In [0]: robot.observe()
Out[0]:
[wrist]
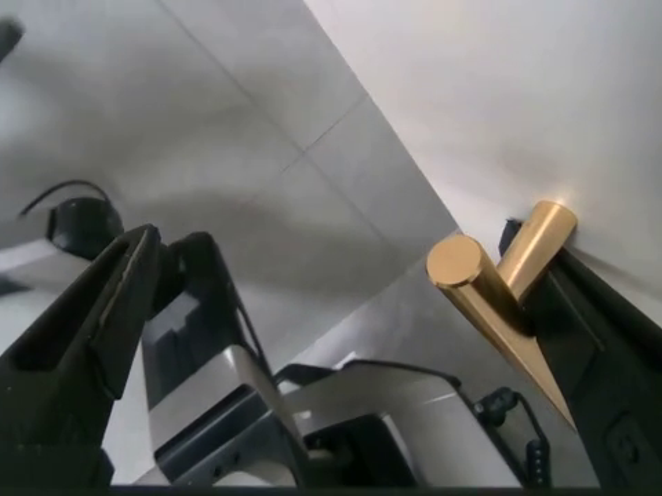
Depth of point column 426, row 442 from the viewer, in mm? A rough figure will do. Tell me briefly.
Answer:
About 707 mm from the camera.
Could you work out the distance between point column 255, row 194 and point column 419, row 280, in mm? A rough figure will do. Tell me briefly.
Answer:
approx 403 mm
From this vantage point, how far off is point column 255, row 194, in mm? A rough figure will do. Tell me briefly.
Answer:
Roughly 744 mm from the viewpoint.
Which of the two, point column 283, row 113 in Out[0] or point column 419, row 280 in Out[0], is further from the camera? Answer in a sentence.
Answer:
Point column 419, row 280 in Out[0] is deeper.
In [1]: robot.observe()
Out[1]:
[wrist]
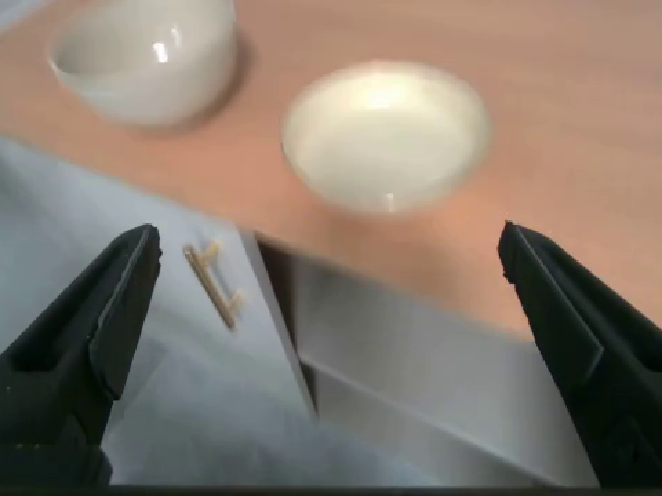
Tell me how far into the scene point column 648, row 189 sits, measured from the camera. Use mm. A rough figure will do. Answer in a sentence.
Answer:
The camera is 318 mm from point column 648, row 189.
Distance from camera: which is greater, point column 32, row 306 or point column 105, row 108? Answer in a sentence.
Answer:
It would be point column 32, row 306.
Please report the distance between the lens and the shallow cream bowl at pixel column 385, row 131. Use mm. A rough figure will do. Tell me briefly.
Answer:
Maybe 370 mm.
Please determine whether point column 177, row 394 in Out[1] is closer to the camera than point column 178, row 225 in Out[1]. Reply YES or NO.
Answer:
NO.
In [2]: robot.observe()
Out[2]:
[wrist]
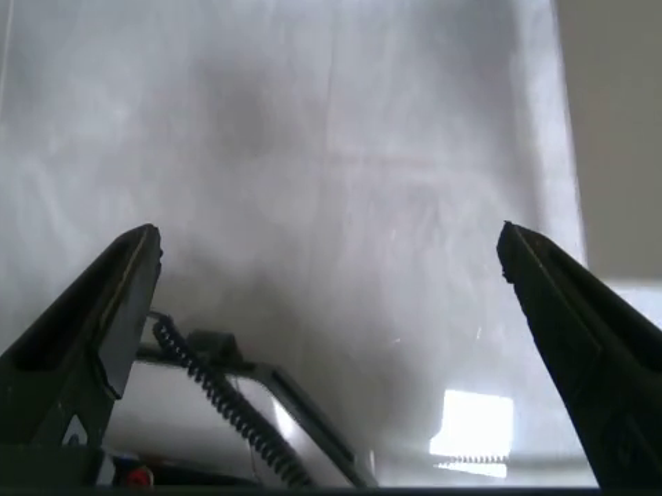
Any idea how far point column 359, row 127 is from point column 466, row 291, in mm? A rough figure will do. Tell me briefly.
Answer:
~266 mm
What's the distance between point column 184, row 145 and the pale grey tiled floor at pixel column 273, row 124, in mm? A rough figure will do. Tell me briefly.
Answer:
Estimated: 143 mm.
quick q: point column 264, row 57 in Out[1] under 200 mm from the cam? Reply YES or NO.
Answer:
NO.
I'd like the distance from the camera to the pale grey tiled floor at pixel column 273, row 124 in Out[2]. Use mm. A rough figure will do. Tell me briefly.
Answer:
655 mm, roughly.
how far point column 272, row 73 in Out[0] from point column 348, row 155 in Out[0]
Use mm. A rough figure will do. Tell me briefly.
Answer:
About 183 mm.
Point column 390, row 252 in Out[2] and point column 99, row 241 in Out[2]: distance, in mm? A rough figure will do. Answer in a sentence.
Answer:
It's about 455 mm.
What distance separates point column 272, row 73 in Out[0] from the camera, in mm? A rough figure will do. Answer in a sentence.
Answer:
It's about 617 mm away.
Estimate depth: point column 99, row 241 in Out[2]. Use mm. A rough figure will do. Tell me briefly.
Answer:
Approximately 694 mm.
